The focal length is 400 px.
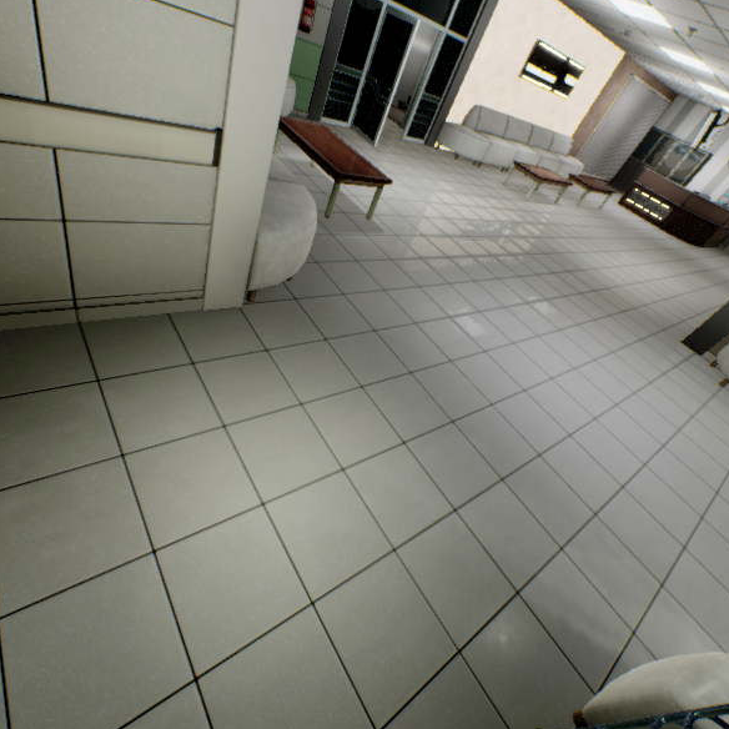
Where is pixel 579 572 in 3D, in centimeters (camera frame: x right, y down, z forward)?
(126, 121, 237)

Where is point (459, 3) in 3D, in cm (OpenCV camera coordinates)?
(180, -686, 760)

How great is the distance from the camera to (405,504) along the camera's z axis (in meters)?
2.27

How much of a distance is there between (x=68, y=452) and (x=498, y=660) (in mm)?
2200

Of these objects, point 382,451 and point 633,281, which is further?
point 633,281

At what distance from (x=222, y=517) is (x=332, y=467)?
646mm

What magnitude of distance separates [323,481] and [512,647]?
3.91ft

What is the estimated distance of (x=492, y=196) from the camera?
8.22m

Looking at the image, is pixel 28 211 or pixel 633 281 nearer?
pixel 28 211

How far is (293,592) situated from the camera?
5.72ft

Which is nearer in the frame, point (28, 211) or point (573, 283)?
point (28, 211)

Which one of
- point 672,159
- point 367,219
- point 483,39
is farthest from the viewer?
point 672,159

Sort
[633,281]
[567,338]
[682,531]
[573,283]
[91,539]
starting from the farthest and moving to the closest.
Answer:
1. [633,281]
2. [573,283]
3. [567,338]
4. [682,531]
5. [91,539]

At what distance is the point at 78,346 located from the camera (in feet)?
7.28

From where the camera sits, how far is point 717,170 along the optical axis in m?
14.1

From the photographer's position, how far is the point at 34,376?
6.57ft

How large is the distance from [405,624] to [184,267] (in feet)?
7.65

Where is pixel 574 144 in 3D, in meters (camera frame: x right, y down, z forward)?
(6.75, -7.09, 13.01)

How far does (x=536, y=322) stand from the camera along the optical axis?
4.62m

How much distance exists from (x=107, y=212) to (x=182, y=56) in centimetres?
83

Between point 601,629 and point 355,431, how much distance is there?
168 cm

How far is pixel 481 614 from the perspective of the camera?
6.49 ft

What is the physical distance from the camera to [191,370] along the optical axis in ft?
7.84
